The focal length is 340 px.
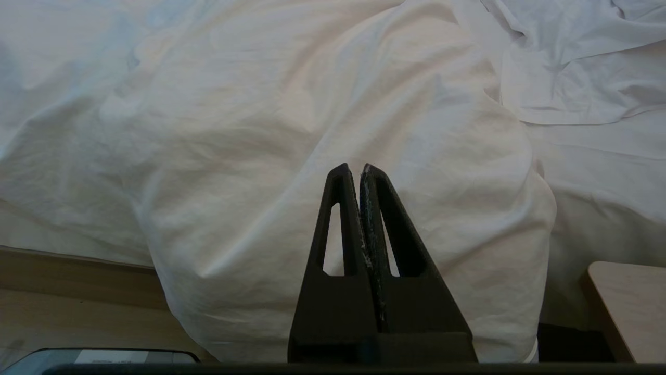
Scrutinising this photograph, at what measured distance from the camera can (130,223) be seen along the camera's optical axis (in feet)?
1.275

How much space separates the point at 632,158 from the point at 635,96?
0.084m

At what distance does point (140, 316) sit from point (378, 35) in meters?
0.791

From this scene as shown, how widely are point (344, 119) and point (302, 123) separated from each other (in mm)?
35

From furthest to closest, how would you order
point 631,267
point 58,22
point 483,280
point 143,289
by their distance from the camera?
point 143,289
point 58,22
point 631,267
point 483,280

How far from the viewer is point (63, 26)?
411 mm

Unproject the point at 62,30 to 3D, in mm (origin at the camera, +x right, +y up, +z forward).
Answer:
(-328, 190, 405)

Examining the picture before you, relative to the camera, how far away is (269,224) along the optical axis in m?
0.267

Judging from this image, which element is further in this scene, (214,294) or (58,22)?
(58,22)

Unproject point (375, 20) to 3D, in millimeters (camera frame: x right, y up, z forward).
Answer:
(40, 162, 325)

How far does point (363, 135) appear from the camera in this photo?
0.272 meters

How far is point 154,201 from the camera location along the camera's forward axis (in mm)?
280

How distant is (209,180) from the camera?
0.278 meters

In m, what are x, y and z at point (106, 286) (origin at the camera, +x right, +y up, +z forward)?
(-0.450, -0.194, 0.661)

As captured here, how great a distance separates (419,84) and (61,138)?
371 mm

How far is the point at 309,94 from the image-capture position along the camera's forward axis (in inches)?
11.44

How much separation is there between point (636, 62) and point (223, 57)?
1.481ft

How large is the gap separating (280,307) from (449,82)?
236 millimetres

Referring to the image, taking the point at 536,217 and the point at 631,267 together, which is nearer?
the point at 536,217

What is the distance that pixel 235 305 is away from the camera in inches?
11.42

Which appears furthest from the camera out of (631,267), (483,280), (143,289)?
(143,289)

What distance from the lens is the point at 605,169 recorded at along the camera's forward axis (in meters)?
0.351
